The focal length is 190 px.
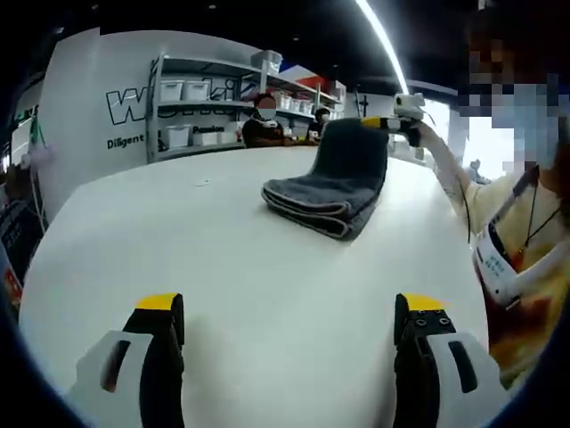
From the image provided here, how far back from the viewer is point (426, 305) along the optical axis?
7.9 centimetres

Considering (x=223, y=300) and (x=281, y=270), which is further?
(x=281, y=270)

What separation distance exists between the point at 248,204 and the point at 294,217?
0.315ft

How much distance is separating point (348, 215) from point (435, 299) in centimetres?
14.9

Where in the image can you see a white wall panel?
[94, 84]

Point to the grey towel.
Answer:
[334,182]

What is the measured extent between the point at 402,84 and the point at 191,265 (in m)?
5.353

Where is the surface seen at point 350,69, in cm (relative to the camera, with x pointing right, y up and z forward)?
(155.7, 357.0, 350.2)

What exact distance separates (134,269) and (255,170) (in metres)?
0.468

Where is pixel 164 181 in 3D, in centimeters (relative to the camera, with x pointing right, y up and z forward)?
(-35.4, 9.2, 45.2)

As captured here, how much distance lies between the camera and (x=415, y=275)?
166mm

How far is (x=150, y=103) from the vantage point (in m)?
1.607

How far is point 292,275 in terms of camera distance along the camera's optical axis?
17.1cm

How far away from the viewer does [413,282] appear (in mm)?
158

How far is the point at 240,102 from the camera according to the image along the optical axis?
2.077m

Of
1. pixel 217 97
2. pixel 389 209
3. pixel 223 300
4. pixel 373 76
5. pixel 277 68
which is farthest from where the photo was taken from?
pixel 373 76

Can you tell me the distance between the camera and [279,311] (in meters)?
0.133

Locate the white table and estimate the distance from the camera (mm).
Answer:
(222, 259), 185 mm

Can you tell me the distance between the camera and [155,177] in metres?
0.501

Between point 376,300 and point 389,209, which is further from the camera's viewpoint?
point 389,209
